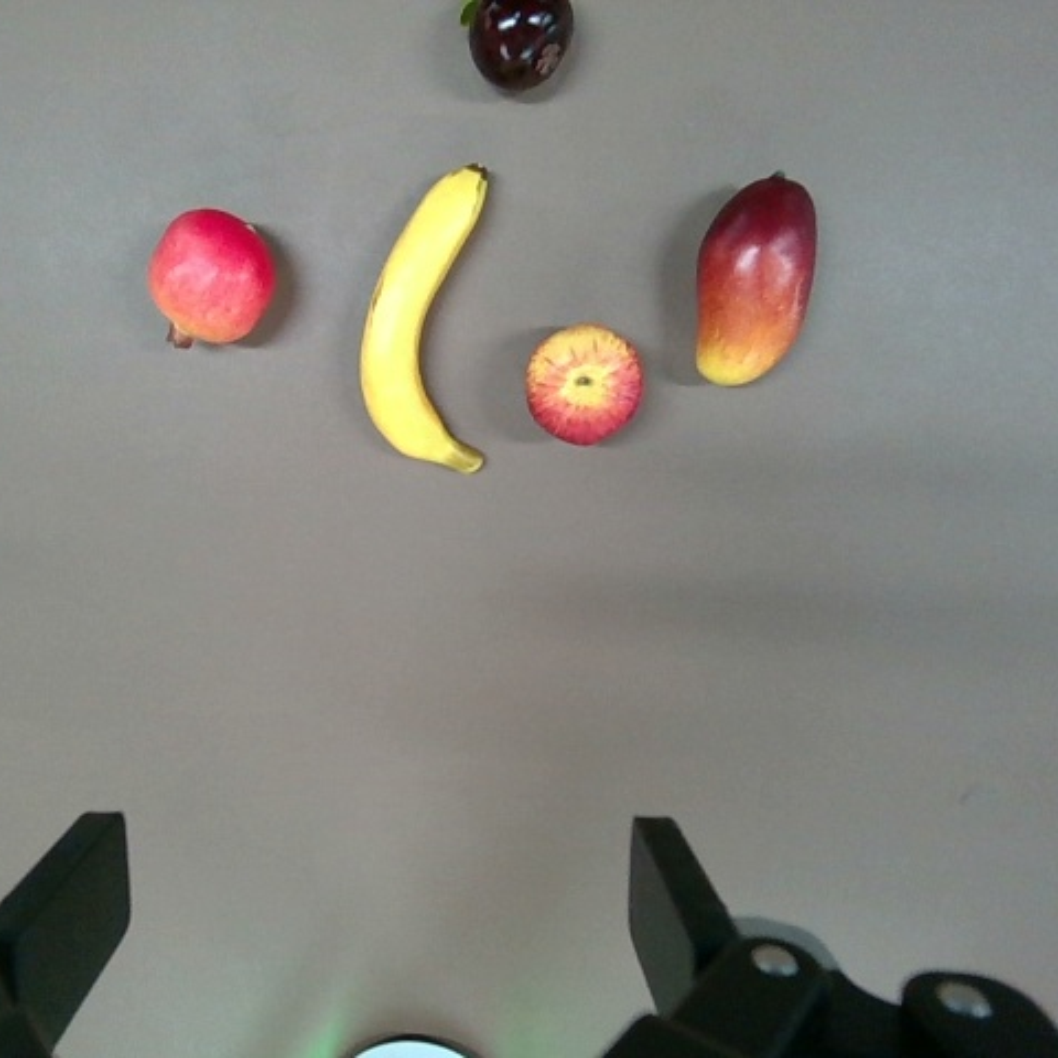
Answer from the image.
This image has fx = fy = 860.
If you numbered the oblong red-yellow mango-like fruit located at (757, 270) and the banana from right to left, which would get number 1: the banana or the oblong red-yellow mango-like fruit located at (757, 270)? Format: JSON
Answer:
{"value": "the oblong red-yellow mango-like fruit"}
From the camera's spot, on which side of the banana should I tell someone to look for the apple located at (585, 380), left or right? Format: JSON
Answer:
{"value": "right"}
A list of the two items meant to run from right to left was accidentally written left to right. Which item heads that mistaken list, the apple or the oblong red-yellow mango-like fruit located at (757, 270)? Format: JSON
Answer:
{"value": "the apple"}
